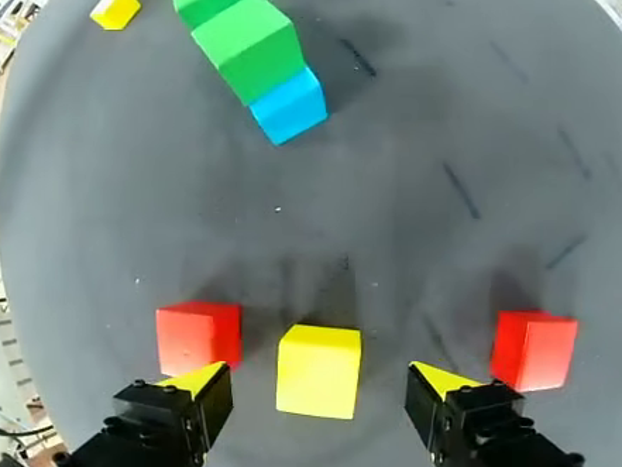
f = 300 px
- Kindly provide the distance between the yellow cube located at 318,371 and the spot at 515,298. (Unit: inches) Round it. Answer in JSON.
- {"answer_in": 4}
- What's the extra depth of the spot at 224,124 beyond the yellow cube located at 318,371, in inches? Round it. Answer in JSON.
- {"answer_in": 2}
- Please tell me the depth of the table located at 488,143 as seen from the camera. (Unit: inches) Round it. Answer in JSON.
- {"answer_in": 5}
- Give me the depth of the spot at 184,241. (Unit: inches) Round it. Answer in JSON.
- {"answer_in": 6}
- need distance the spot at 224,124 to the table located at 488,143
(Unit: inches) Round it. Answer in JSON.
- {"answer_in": 5}
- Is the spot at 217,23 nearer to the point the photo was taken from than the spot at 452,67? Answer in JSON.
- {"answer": true}
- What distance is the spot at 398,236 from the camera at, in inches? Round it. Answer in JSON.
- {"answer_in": 5}
